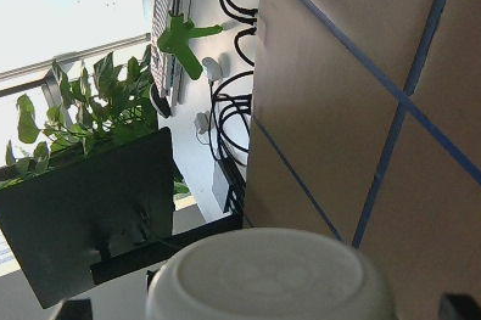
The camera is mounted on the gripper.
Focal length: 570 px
The gap from the gripper tips to the white cup is around 4.1 cm.
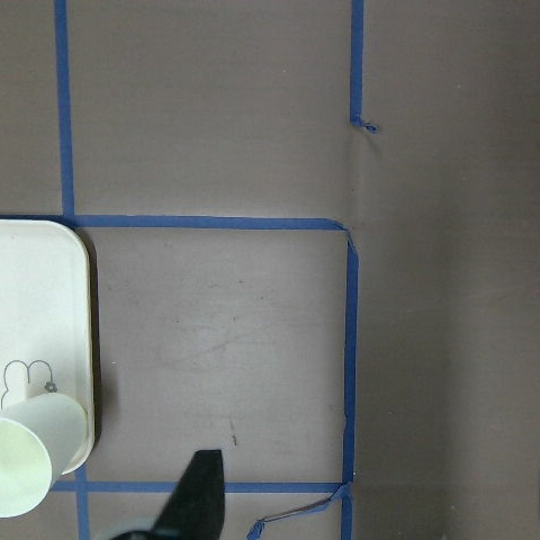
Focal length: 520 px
The gap from the gripper tips to the white cup is around 33.1 cm.
